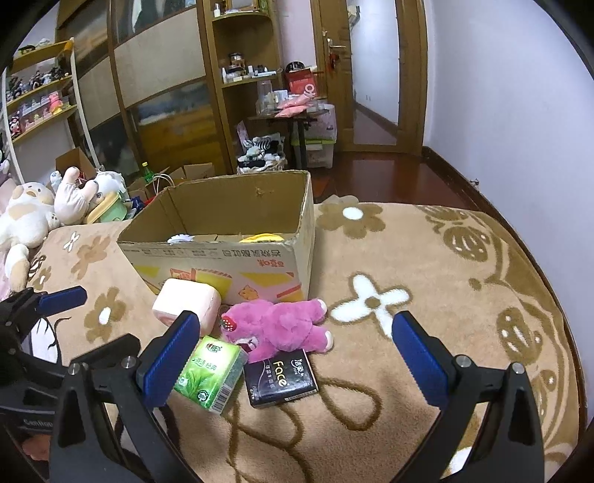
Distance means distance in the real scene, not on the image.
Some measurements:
> What is the direct line distance between the spot at (159, 265) and the spot at (379, 365)?
10.9 inches.
> What is the direct line distance between the spot at (297, 55) and the spot at (423, 245)?
67.6 inches.
> What is the direct line distance between the spot at (212, 167) and the spot at (417, 178)?
55.1 inches.
